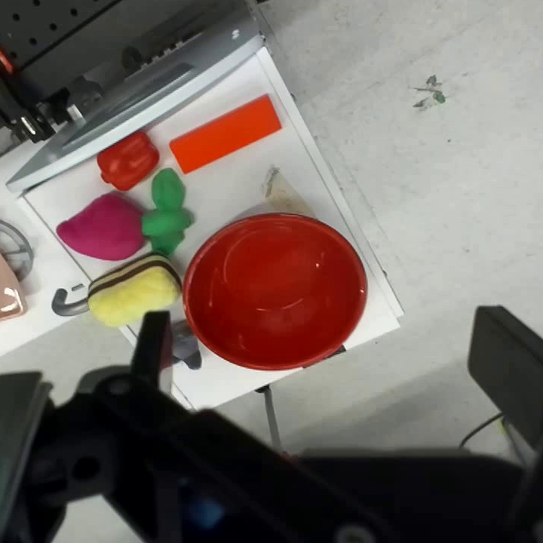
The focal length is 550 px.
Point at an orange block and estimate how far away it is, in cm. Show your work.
Position in the image: (226, 134)
Endpoints: (176, 159), (275, 110)
Size in pixels = √((275 − 176)² + (159 − 110)²) = 110 px
True size ≈ 9.0 cm
Distance from the camera = focal length × true size ÷ size in pixels = 550 × 9.0 ÷ 110 = 45.0 cm
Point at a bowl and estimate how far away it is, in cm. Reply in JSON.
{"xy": [274, 290], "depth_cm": 53.5}
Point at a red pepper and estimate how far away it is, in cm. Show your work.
Position in the image: (129, 161)
Endpoints: (103, 179), (153, 145)
Size in pixels = √((153 − 103)² + (179 − 145)²) = 60 px
True size ≈ 4.9 cm
Distance from the camera = focal length × true size ÷ size in pixels = 550 × 4.9 ÷ 60 = 44.9 cm
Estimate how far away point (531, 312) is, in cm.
151.6
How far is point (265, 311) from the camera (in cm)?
54.6
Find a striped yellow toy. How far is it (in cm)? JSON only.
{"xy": [134, 294], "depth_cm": 48.6}
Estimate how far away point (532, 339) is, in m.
0.13
